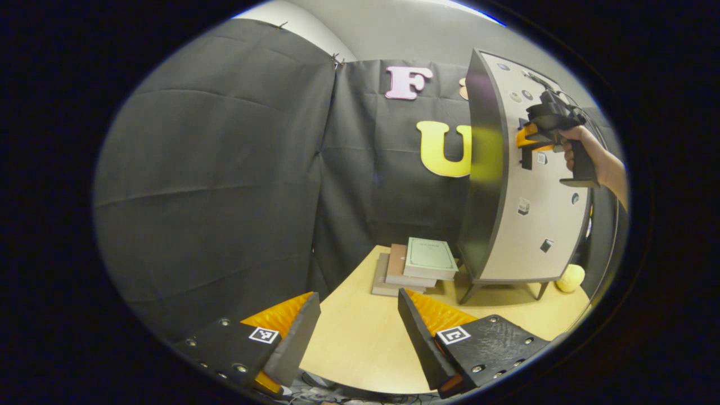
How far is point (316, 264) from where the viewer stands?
105.4cm

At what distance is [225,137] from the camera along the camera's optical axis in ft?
1.659

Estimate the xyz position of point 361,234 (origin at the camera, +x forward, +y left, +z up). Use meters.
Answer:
(1.014, -0.019, -0.193)

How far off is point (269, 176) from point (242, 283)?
565mm

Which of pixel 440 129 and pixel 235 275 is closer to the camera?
pixel 235 275

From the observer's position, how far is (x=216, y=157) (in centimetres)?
49.2

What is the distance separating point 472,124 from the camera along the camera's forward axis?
0.581m

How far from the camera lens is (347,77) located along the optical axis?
0.933 metres

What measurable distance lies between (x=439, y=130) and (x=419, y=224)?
0.582 m

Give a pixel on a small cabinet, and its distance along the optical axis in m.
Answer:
[478, 185], 0.523 m

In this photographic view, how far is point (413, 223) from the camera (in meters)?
0.921

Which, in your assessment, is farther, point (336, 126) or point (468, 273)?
point (336, 126)

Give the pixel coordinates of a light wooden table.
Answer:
(360, 349)

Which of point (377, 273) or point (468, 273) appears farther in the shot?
point (377, 273)

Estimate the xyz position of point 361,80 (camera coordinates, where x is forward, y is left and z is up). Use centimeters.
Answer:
(91.8, -2.2, 93.2)

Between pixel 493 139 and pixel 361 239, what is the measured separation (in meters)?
0.858

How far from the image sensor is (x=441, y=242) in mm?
746

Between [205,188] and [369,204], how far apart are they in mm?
796

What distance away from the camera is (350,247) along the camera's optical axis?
102.6cm
